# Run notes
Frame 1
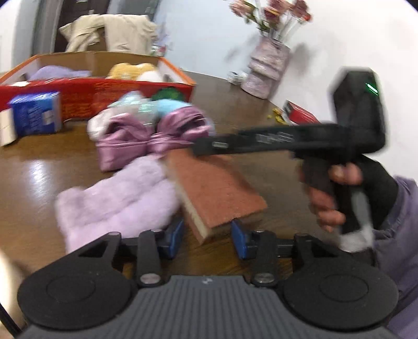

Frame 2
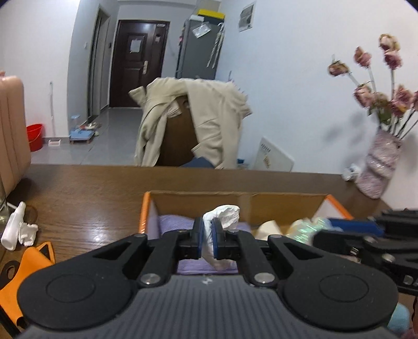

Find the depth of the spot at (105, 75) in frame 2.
about 3319mm
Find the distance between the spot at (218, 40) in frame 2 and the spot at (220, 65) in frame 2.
about 421mm
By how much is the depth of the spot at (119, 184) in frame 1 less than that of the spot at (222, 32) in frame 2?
2104mm
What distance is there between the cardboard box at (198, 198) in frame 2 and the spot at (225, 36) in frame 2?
about 2764mm
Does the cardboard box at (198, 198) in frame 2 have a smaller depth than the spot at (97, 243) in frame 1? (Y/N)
N
